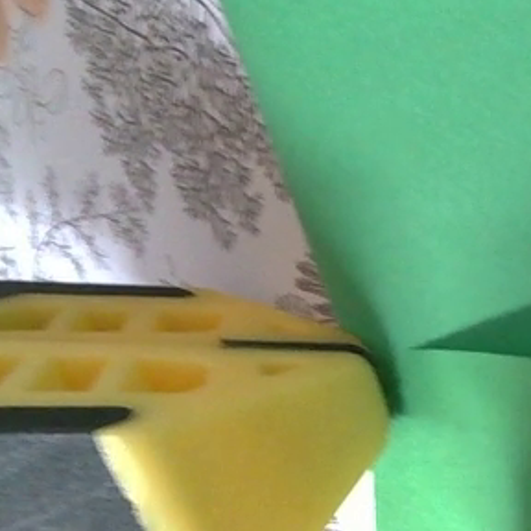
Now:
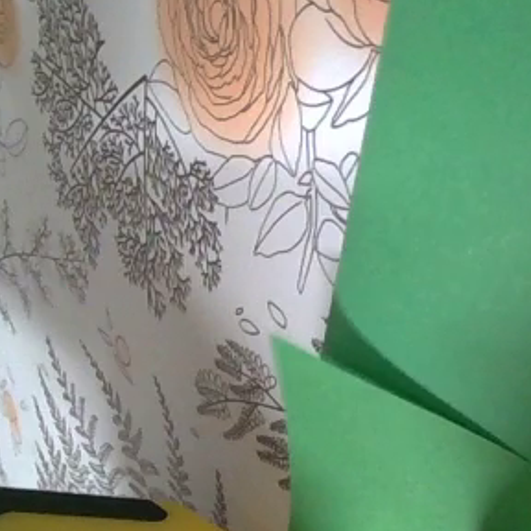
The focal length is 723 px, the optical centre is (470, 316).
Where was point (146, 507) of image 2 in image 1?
moved
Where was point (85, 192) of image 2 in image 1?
[134, 130]
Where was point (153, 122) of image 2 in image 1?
[204, 23]
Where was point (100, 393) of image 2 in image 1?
hidden
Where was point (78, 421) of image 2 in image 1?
hidden
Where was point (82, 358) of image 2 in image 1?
hidden
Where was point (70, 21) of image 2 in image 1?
out of view
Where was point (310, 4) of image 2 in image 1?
out of view
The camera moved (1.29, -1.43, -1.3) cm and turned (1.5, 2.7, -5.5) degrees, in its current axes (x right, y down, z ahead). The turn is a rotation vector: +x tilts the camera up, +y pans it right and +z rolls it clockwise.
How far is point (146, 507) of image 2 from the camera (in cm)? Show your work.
Same point in image 1: it moved, so can't triangulate
Depth: about 13.3 cm
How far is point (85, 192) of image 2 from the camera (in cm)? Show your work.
Same point in image 1: (134, 130)
Lens distortion: small
With the camera's turn undone = (134, 130) rotated by (-1.5, -2.7, 5.5) degrees = (113, 113)
Shift in y = 113 - 192 = -79 px
Pixels from centre = 113 - 316 = -203 px
Depth = (focal length * move down - pixels from centre * move ahead) / shift = (723 * (-1.43) - (-203) * (-1.3)) / (-79) = (-1033.89 - 263.9) / (-79) = -1297.79 / (-79) = 16.4 cm
